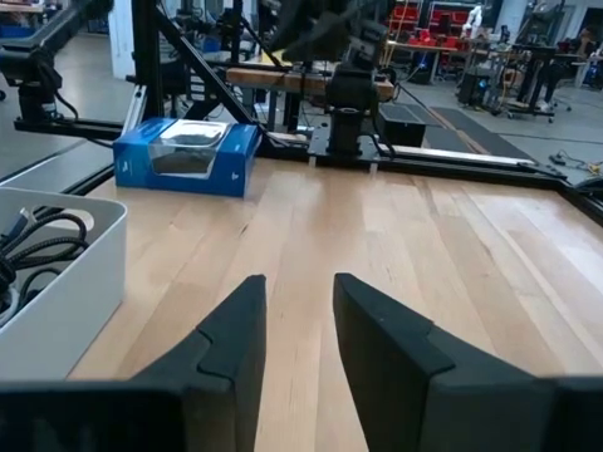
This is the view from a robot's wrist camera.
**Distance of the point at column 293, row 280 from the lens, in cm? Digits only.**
40.5

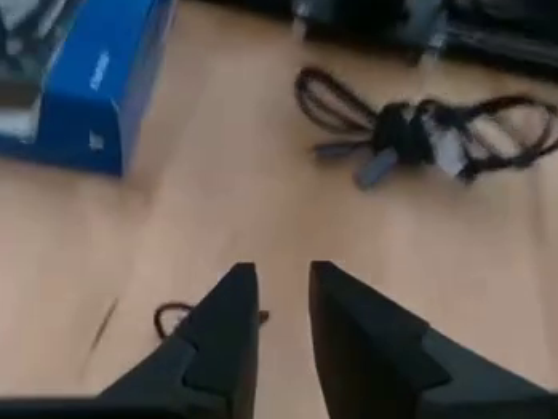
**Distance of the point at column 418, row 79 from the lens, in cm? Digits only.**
41.5

